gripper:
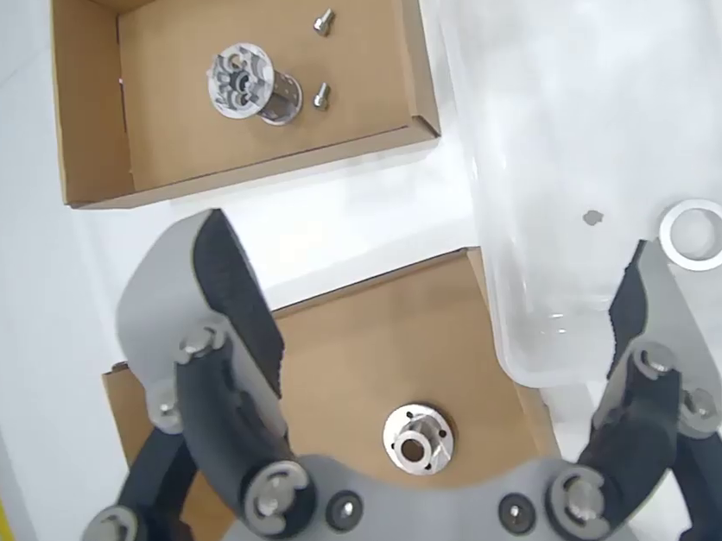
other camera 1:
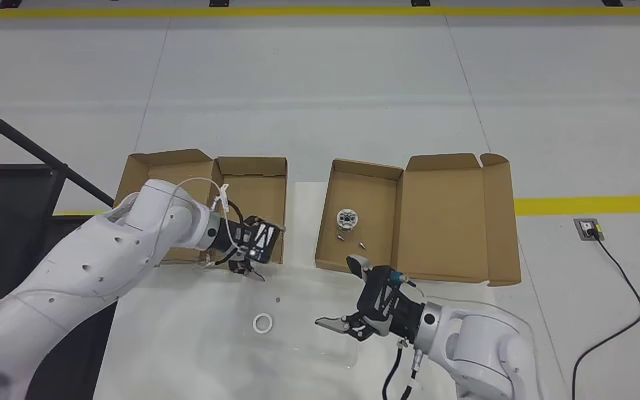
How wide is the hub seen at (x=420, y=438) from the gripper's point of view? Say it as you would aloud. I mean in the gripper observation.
Fifty-four millimetres.
